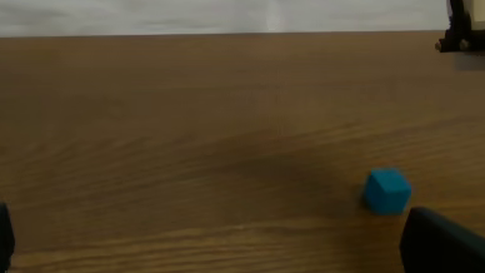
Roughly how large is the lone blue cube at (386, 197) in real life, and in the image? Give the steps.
True span ≈ 3.8 cm
Edges: (386, 168), (386, 214)
Apparent span = 214 - 168 = 46 px
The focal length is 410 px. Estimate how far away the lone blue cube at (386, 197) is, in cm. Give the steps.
Depth = focal length * true span / apparent span = 410 * 3.8 / 46 = 33.9 cm
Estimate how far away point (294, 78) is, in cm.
54.7
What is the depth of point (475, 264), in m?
0.070
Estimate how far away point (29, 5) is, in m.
0.586
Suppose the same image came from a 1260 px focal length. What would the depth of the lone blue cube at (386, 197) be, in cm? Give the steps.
Depth = focal length * true span / apparent span = 1260 * 3.8 / 46 = 104.1 cm
